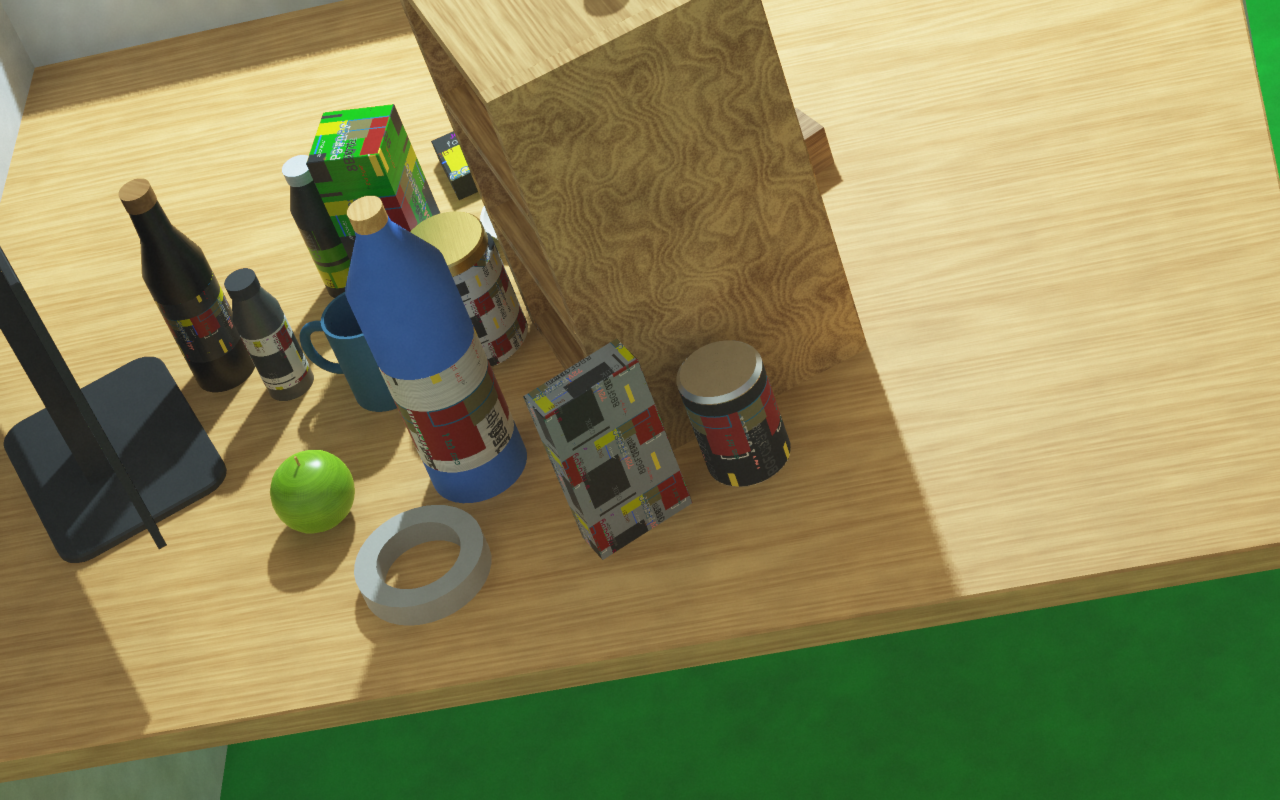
(1) Distance from camera to the can located at (733,413): does it exceed 5 m? Return JSON.
Solution: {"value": false}
(2) Can you tell how far the bottle located at (268,337) is from the camera (metres)? A rough figure will do. Return JSON.
Solution: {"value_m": 2.8}
(3) Along the viewing direction, how far away is point (73,644) (metres)? A rough figure will do. Return JSON.
Solution: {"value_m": 2.7}
(4) For this image, determine the depth of the monitor located at (73,455). In metres, please. A rough figure will do. Return JSON.
Solution: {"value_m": 2.8}
(5) Find the distance between point (193,430) and the camera. In metres, please. A rough figure will do. Return JSON.
Solution: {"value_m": 2.8}
